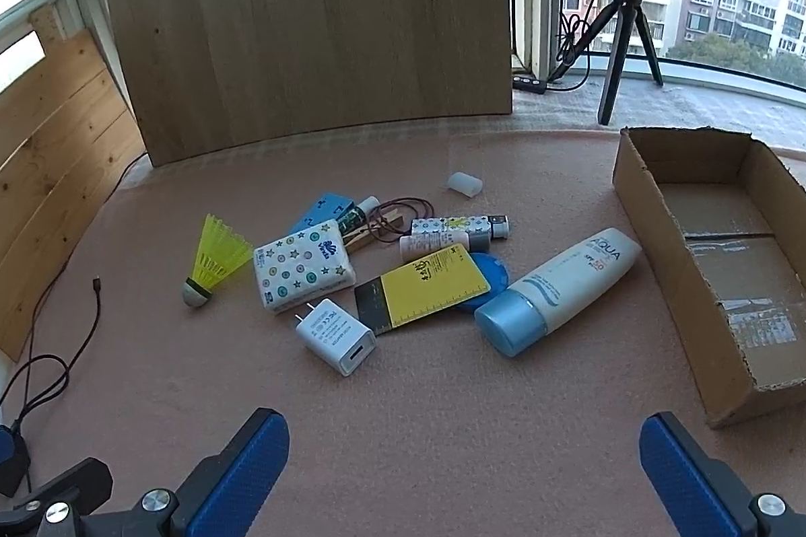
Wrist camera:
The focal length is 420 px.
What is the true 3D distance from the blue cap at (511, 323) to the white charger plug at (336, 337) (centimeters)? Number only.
11.8
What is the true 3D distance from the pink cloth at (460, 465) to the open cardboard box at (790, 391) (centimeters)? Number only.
21.0
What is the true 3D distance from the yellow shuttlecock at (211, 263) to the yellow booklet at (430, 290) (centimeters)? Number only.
19.8
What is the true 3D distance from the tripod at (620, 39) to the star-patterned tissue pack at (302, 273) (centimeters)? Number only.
44.5
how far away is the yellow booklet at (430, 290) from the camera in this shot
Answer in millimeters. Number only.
305
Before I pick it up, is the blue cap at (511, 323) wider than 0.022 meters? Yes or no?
Yes.
